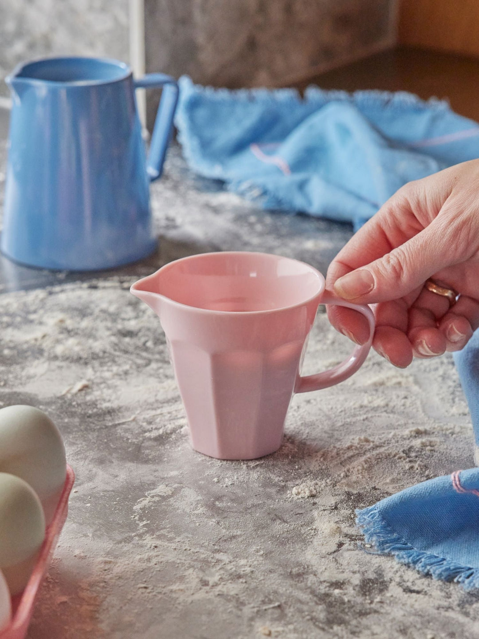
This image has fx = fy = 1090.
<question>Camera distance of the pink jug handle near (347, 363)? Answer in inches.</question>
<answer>20.9 inches</answer>
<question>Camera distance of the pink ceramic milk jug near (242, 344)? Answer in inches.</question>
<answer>19.0 inches</answer>
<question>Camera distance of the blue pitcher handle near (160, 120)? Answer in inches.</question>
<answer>30.2 inches</answer>
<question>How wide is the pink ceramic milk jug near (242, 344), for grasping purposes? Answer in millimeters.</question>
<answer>95 millimeters</answer>
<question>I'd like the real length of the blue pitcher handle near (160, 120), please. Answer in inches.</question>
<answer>2.9 inches</answer>
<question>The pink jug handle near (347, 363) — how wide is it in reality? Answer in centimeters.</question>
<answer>3.6 centimeters</answer>
